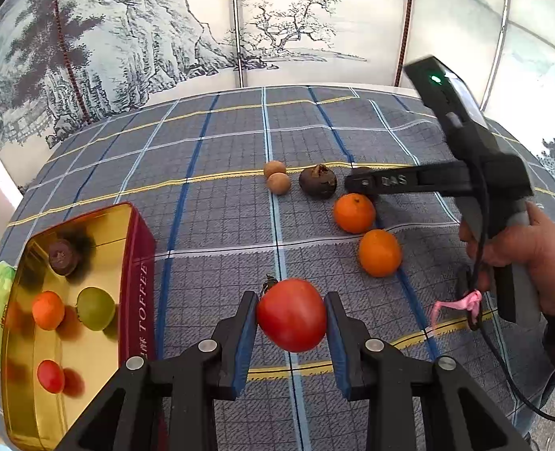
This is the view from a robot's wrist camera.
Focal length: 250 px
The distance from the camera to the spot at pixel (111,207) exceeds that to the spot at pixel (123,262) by 3.9 cm.
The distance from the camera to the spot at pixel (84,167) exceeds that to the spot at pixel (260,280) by 15.1 cm.
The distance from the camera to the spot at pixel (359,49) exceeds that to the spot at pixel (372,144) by 23.4 cm.
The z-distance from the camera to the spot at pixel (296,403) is 13.4 cm.
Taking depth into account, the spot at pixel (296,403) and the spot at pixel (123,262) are 15.7 cm apart.
